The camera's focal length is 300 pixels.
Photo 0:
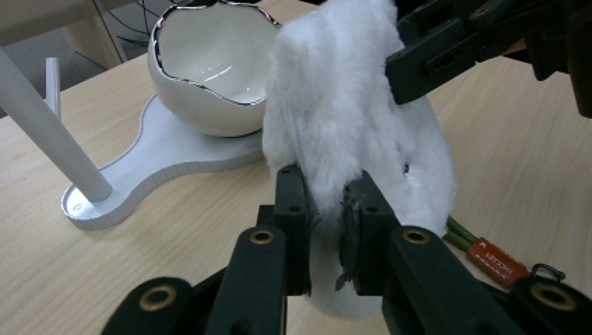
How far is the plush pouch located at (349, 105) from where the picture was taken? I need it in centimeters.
9.8

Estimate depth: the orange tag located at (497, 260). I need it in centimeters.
21.2

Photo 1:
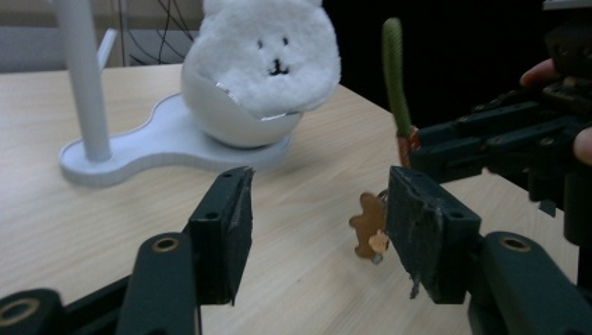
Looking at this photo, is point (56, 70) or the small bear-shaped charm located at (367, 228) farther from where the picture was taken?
point (56, 70)

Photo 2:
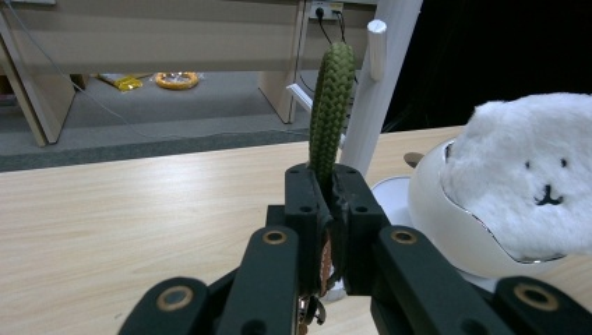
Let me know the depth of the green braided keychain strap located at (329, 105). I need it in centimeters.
9.3

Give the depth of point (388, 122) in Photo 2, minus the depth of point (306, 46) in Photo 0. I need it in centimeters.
142.7

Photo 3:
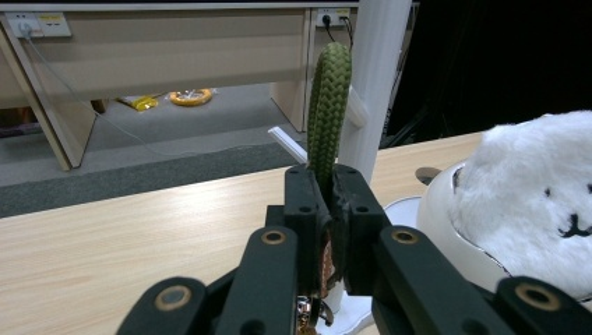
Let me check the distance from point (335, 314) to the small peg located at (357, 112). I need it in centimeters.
18.1

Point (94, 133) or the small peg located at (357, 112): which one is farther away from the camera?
point (94, 133)

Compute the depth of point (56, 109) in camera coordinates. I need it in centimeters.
129.2

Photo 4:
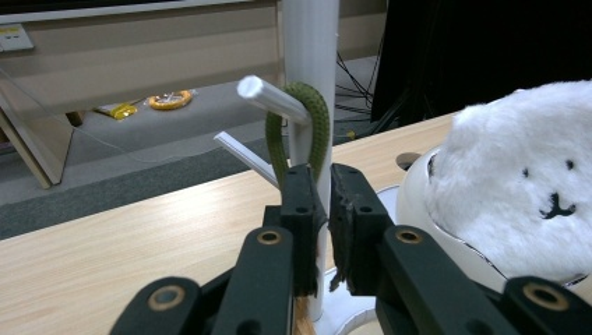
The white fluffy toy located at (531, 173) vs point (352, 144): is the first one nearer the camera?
Yes

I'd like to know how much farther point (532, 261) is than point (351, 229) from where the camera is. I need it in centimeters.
11.4

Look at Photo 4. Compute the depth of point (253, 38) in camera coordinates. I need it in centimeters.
142.0

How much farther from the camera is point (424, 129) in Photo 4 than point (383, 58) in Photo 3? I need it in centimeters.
36.9

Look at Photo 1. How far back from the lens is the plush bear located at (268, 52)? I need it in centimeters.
29.5

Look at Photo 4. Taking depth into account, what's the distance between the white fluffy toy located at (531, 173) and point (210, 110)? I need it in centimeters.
192.9

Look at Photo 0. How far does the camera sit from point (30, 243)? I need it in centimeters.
23.9

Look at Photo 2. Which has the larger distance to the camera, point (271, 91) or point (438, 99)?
point (271, 91)

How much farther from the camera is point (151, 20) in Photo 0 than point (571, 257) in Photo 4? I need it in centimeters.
170.8

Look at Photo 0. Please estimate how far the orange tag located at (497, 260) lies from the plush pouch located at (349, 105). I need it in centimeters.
19.1

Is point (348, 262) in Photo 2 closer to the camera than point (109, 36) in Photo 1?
Yes

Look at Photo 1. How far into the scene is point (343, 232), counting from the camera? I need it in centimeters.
29.3

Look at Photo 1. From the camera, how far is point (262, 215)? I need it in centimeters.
28.3

